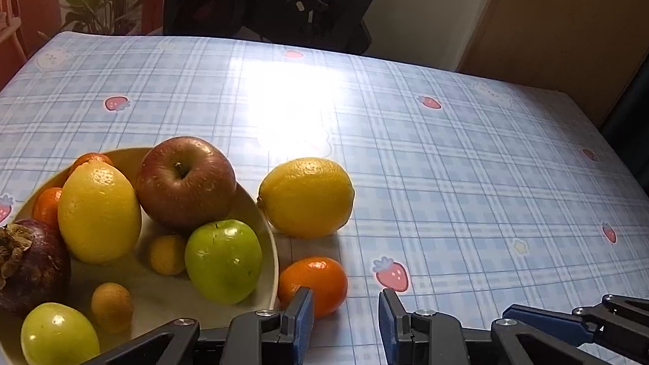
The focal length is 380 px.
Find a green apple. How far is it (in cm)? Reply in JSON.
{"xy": [225, 260], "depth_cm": 19.7}
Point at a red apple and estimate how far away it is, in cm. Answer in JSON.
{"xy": [185, 182], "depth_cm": 20.4}
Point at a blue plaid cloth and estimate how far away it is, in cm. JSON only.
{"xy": [476, 180], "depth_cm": 36.0}
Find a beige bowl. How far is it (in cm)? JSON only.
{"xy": [272, 270], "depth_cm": 21.7}
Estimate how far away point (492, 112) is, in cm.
46.1
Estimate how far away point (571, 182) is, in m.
0.410
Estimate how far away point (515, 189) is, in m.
0.368
